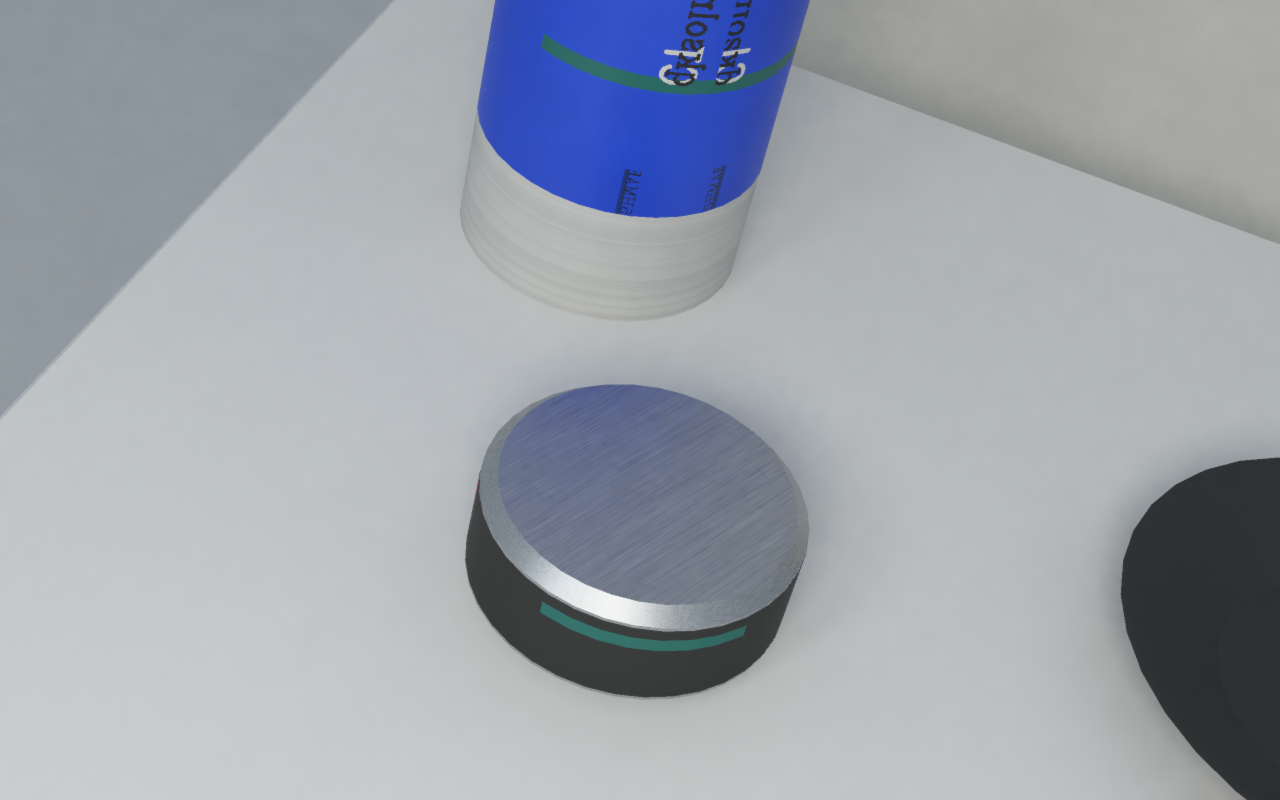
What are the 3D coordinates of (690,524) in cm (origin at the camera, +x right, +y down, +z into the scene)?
(1.3, 3.1, 52.0)

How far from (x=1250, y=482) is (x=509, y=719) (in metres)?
0.232

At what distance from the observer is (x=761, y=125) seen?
1.970 feet

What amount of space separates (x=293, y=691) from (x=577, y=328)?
162mm

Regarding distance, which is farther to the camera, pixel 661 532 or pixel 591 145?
pixel 591 145

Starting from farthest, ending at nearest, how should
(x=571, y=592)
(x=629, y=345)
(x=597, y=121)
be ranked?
(x=629, y=345) → (x=597, y=121) → (x=571, y=592)

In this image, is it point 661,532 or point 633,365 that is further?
point 633,365

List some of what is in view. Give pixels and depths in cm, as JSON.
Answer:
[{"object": "can", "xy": [634, 541], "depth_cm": 51.2}]

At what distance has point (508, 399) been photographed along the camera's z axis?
59.2cm

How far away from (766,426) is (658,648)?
11.9 cm

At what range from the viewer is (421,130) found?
0.677 m

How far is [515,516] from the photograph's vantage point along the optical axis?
0.511 m

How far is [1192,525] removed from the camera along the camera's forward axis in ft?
1.917

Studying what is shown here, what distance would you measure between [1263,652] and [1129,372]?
0.117 meters

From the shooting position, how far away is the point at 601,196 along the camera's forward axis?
595 mm

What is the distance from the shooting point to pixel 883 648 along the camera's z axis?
550mm

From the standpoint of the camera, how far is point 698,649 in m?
0.507

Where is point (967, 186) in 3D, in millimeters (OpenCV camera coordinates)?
(112, -73, 714)
